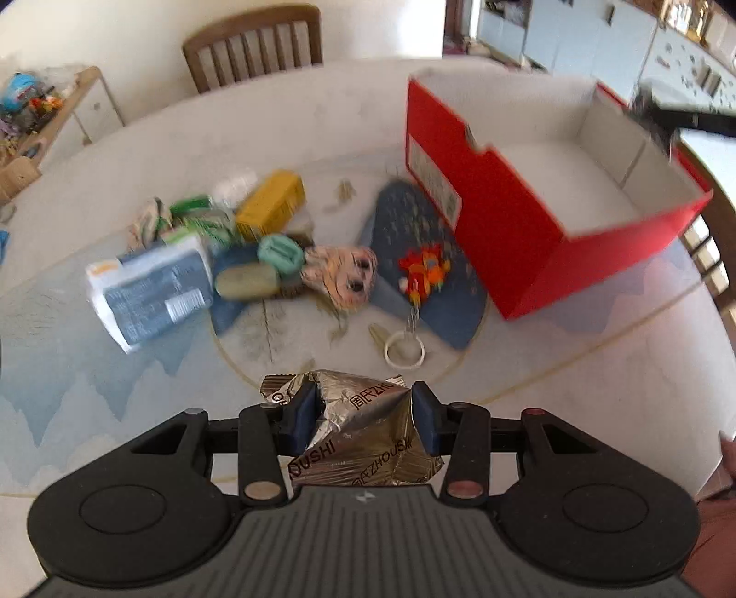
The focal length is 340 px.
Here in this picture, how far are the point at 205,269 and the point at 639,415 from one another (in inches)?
15.48

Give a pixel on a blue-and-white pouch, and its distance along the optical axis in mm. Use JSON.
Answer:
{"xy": [146, 293], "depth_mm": 242}

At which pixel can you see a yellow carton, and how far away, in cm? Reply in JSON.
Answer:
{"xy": [270, 204], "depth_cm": 28.9}

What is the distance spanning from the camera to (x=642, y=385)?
228 millimetres

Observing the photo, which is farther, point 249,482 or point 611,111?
point 611,111

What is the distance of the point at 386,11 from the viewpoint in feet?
2.994

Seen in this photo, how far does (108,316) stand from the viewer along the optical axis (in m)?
0.231

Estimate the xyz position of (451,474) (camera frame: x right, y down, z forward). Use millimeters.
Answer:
(19, 37, 67)

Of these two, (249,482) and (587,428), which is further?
(587,428)

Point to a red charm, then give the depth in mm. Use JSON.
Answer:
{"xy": [420, 276], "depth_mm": 273}

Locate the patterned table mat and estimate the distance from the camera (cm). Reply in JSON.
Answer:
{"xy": [115, 367], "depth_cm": 25.1}

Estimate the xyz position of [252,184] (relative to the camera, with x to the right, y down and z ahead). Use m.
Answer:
(-0.111, -0.120, 0.313)

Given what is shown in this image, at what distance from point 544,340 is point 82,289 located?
0.473 metres

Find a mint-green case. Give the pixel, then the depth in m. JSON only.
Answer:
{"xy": [280, 253], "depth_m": 0.276}

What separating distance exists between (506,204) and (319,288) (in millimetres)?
148

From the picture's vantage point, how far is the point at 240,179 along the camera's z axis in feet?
1.040

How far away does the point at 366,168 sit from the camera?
355 mm

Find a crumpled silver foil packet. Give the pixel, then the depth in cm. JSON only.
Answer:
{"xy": [364, 429], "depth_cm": 13.6}

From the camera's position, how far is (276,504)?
5.4 centimetres

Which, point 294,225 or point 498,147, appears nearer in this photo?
point 294,225

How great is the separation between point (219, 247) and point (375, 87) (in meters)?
0.354

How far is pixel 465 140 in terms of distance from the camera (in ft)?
0.751

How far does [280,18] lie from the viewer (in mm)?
778
